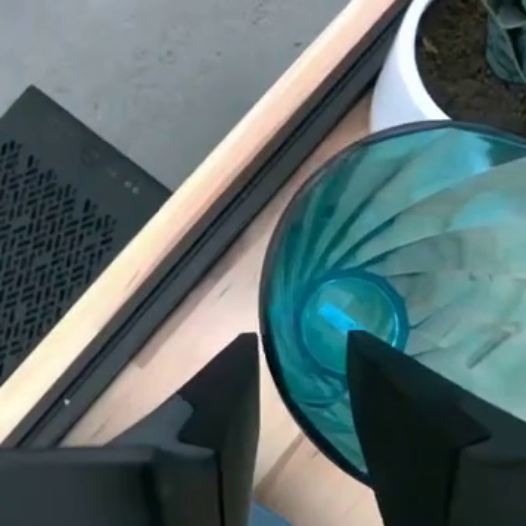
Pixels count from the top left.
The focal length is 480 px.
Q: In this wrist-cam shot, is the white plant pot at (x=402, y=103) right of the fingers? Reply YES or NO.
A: YES.
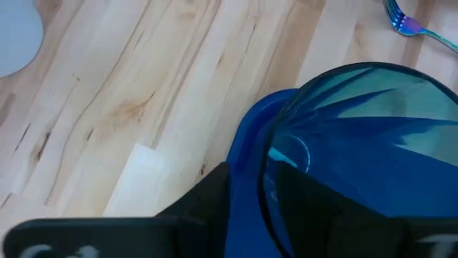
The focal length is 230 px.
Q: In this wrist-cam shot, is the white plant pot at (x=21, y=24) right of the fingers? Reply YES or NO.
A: NO.
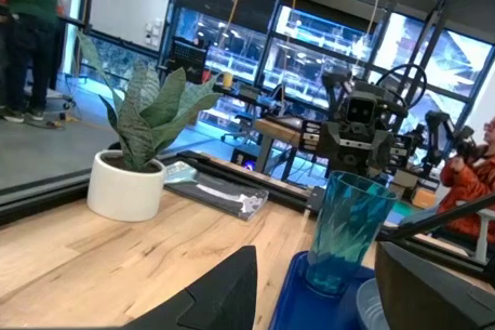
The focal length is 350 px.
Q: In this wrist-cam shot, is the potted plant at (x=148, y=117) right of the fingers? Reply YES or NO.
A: NO.
